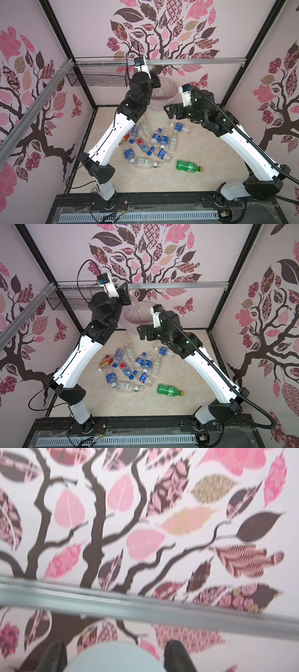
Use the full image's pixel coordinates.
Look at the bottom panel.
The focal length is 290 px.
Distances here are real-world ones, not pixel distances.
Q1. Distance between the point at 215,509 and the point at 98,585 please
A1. Approximately 9.2 inches

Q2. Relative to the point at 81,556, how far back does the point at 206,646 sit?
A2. Approximately 7.2 inches

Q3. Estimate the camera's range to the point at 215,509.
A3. Approximately 19.6 inches

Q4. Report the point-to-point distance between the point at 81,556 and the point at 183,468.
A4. Approximately 8.2 inches

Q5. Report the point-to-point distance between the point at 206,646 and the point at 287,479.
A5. Approximately 13.4 inches

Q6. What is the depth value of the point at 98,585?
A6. Approximately 19.3 inches

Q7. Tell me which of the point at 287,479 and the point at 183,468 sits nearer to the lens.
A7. The point at 183,468

